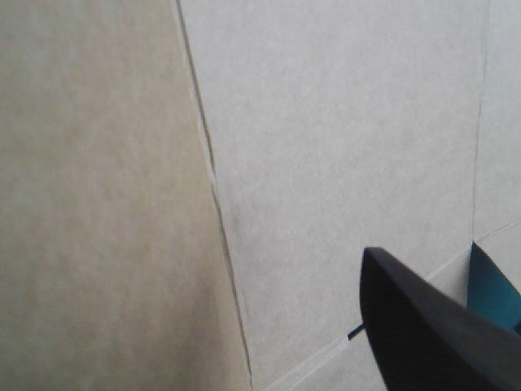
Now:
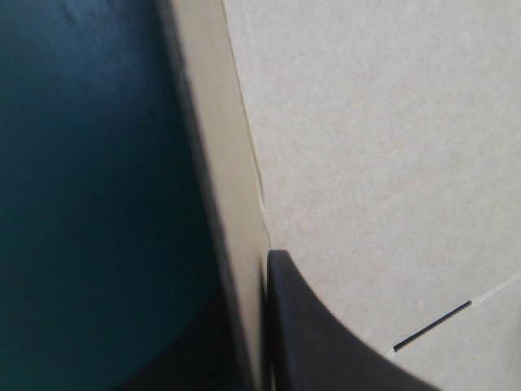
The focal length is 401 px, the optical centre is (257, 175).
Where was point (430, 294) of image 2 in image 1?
[334, 299]
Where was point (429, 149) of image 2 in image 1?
[369, 126]
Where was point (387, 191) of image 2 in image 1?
[321, 168]
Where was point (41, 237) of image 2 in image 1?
out of view
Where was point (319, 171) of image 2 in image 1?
[253, 120]
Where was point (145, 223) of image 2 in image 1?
out of view
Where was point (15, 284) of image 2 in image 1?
out of view
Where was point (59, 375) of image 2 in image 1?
out of view
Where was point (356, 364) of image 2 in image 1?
on the gripper
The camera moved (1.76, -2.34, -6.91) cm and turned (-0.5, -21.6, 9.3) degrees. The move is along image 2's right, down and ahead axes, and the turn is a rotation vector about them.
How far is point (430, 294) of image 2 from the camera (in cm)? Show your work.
Match in image 1: (334, 299)
Lens distortion: small
With the camera's turn undone = (334, 299) rotated by (0.5, 21.6, -9.3) degrees = (535, 286)
Shift in x = 535 − 430 = 105 px
Pixels from centre = 535 − 257 = 278 px
Depth = (focal length × move right − pixels from centre × move ahead) / shift = (401 × 1.76 − 278 × (-6.91)) / 105 = (705.76 − (-1920.98)) / 105 = 2626.74 / 105 = 25.0 cm
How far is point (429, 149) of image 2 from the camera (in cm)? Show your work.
Match in image 1: (369, 126)
Lens distortion: small
With the camera's turn undone = (369, 126) rotated by (0.5, 21.6, -9.3) degrees = (548, 77)
Shift in x = 548 − 429 = 119 px
Pixels from centre = 548 − 257 = 291 px
Depth = (focal length × move right − pixels from centre × move ahead) / shift = (401 × 1.76 − 291 × (-6.91)) / 119 = (705.76 − (-2010.81)) / 119 = 2716.57 / 119 = 22.8 cm
